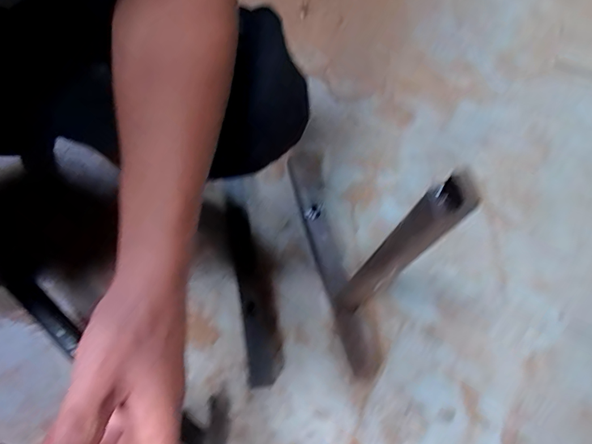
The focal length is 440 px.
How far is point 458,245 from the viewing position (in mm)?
642

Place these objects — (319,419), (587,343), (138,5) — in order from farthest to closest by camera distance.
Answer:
(587,343) > (319,419) > (138,5)

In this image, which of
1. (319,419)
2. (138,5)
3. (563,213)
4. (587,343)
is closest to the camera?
(138,5)

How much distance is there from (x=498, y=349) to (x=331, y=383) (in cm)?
22.7

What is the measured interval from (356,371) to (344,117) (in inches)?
15.79

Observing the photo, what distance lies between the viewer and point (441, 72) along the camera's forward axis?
0.816 metres

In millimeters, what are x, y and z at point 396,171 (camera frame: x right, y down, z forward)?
(157, -80, 720)

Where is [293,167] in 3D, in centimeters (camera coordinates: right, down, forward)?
(-0.5, -8.2, 68.1)

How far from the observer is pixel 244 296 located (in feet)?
1.985

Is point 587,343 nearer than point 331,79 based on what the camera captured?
Yes

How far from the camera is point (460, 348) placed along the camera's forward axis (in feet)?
2.014

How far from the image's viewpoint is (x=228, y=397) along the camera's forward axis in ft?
1.821

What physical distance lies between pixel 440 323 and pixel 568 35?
1.910ft

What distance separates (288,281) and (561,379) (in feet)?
1.222

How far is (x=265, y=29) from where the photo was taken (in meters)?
0.369

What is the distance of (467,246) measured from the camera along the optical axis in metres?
0.644

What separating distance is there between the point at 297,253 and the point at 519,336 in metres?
0.312

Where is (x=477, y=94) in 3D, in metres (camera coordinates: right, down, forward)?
(0.313, -0.220, 0.801)

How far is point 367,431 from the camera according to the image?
1.827 ft

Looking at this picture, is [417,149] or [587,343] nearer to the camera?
[587,343]

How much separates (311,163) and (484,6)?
0.491m

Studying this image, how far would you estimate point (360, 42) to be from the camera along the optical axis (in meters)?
0.834
